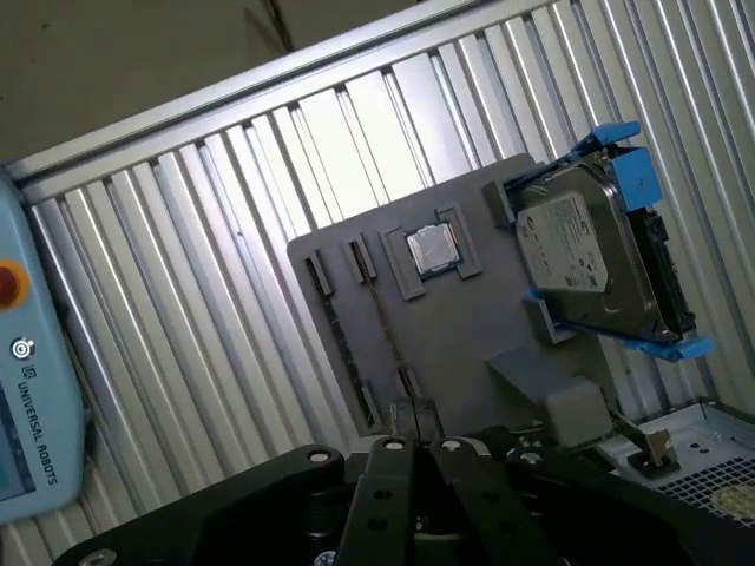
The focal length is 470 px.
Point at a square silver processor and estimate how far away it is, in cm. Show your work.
Position in the image: (433, 248)
Opposite edges: (426, 226), (441, 270)
Size in pixels = sqrt((441 - 426)^2 + (270 - 226)^2) = 46 px
True size: about 3.5 cm
Distance from the camera = focal length * true size / size in pixels = 470 * 3.5 / 46 = 35.8 cm
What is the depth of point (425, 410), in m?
0.159
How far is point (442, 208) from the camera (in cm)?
35.3
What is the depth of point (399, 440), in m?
0.126
